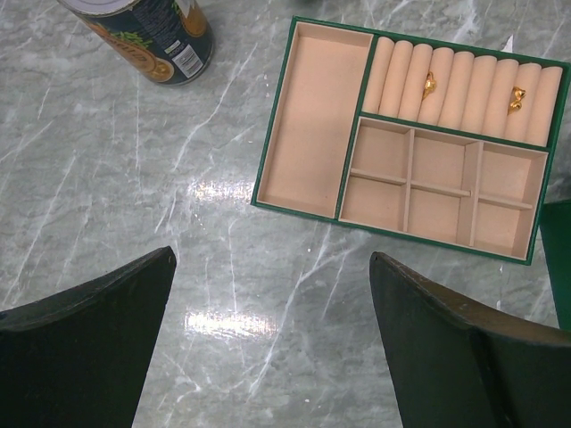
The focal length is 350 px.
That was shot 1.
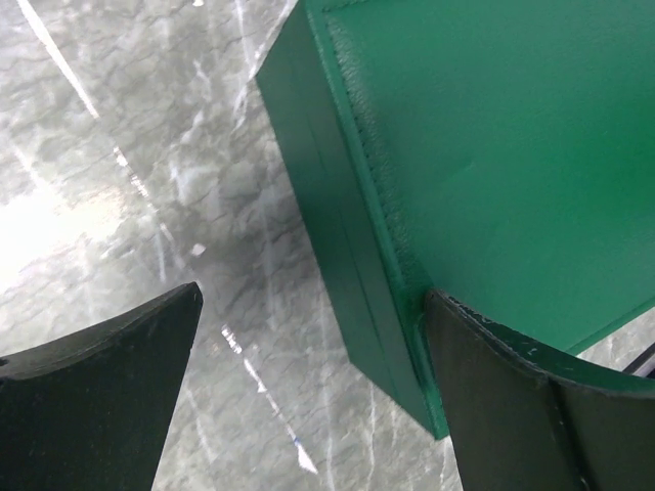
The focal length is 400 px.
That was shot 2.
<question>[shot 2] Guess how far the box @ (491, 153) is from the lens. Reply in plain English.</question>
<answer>I'd estimate 15.0 cm.</answer>
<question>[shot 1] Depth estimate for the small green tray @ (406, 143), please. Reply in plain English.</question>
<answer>The small green tray @ (406, 143) sits about 28.0 cm away.</answer>
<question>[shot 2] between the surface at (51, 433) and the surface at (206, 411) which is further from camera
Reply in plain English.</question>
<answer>The surface at (206, 411) lies farther out.</answer>
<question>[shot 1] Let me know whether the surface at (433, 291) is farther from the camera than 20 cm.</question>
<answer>nope</answer>
